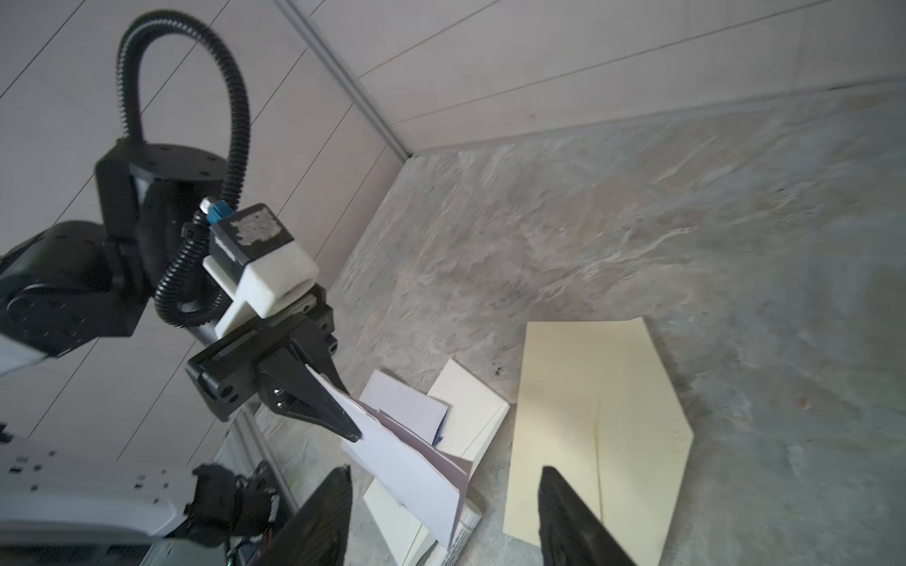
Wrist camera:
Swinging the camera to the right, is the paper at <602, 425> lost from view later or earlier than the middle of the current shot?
later
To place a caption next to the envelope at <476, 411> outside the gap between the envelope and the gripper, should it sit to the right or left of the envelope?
right
